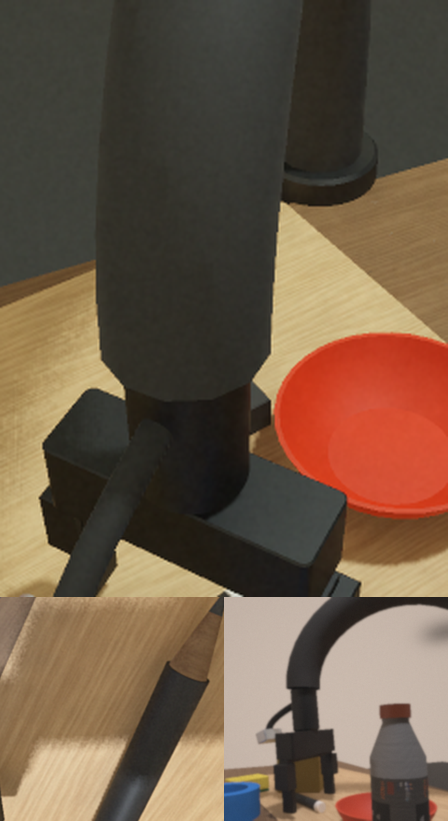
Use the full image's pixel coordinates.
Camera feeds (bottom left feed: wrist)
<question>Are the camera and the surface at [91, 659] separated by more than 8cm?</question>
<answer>yep</answer>
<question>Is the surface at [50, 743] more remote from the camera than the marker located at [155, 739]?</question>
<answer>yep</answer>
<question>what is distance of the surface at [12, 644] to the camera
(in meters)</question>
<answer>roughly 0.124m</answer>
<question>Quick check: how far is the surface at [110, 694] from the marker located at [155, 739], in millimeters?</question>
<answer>roughly 27mm</answer>
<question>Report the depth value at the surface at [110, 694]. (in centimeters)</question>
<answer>roughly 13.1cm</answer>
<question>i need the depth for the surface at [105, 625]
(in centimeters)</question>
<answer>roughly 11.8cm</answer>
